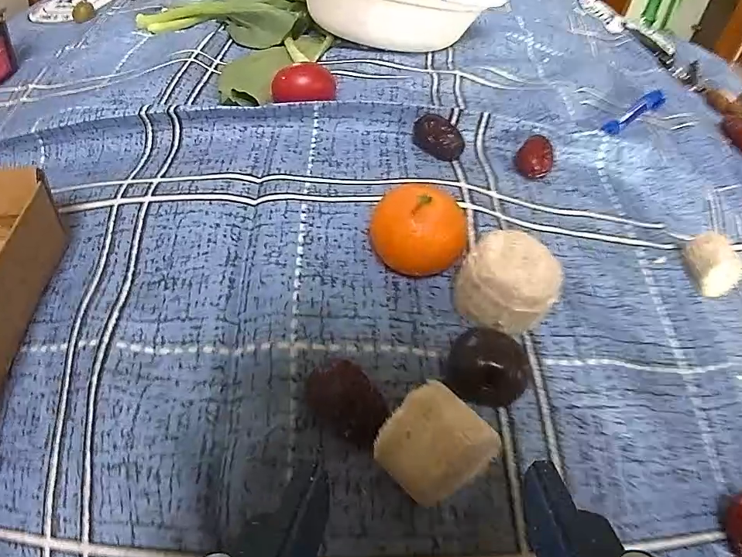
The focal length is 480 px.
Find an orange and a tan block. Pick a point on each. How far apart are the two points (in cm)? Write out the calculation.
Orange: pixel (418, 225), depth ≈ 15.9 cm
Tan block: pixel (435, 445), depth ≈ 11.8 cm
Gap across the image ≈ 6.7 cm
Depth gap = 15.9 − 11.8 = 4.1 cm
Distance = √(gap across the image² + depth gap²) = √(6.7² + 4.1²) = 7.9 cm
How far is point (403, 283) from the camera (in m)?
0.175
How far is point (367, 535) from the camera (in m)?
0.128
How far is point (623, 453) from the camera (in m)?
0.155
